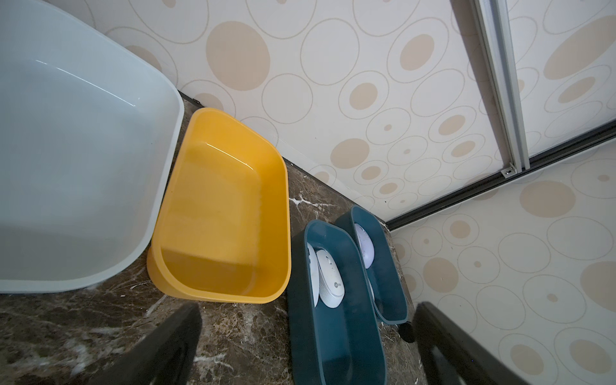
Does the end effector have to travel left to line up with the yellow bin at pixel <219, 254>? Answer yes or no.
Yes.
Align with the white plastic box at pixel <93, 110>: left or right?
Looks like left.
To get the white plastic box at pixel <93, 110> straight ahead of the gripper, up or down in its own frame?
Shift up.
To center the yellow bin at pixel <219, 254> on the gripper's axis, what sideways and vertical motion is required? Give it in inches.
Move 4.5 inches left and 4.4 inches down.
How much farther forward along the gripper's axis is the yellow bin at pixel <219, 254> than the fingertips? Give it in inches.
Around 6.3 inches to go.
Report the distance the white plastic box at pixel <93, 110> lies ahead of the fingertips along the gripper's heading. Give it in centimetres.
Still 20.6 centimetres.
